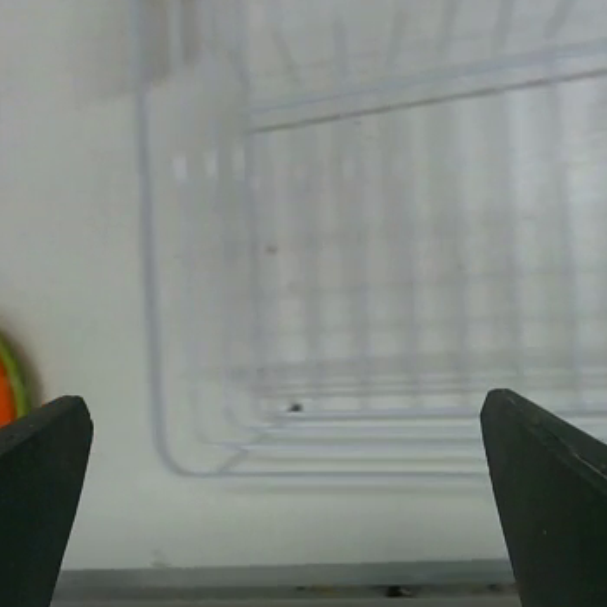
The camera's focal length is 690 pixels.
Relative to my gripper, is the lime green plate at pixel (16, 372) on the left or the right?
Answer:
left
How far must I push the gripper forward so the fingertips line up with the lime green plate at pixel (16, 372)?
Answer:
I'd say 8.5 in.
